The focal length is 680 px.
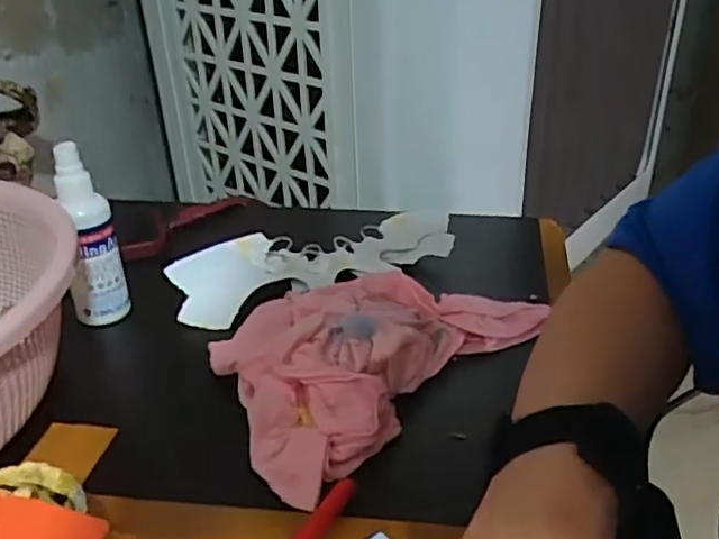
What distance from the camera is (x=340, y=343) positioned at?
0.41 metres

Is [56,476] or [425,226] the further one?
[425,226]

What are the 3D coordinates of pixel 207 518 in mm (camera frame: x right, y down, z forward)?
(-79, 130, 359)

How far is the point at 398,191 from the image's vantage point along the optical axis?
89.3 centimetres

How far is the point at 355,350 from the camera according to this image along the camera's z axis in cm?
40.9

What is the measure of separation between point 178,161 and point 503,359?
29.09 inches

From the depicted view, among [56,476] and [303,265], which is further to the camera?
[303,265]

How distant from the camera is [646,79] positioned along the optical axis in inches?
38.94

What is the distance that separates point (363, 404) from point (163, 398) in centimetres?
22.0

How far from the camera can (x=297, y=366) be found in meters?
0.40

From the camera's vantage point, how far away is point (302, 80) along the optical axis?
0.80 meters

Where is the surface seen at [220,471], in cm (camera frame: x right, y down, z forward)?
(-11.7, 17.0, 57.9)

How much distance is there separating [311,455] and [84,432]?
0.15m

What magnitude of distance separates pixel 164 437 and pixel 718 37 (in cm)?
125.0

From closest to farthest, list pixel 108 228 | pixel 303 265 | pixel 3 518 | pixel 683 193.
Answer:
pixel 3 518
pixel 683 193
pixel 108 228
pixel 303 265

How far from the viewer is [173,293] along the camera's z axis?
53.2 centimetres

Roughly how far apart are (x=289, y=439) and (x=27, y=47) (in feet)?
2.20

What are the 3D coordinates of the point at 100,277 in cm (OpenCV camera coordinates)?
(-18.4, 0.6, 49.3)

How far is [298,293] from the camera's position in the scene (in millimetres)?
515

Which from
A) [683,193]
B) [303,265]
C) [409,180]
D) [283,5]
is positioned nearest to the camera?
[683,193]

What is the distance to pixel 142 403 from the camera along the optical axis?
0.54 metres

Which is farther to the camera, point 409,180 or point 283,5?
point 409,180

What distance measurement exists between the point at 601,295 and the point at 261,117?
612mm
